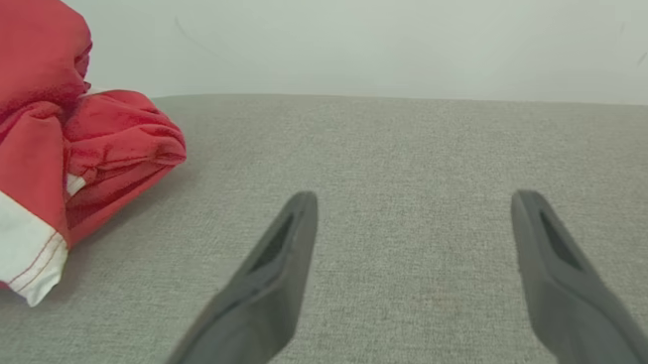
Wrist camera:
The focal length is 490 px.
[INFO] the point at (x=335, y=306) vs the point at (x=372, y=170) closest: the point at (x=335, y=306)
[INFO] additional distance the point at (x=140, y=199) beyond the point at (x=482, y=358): 141mm
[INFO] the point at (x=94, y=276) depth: 287mm
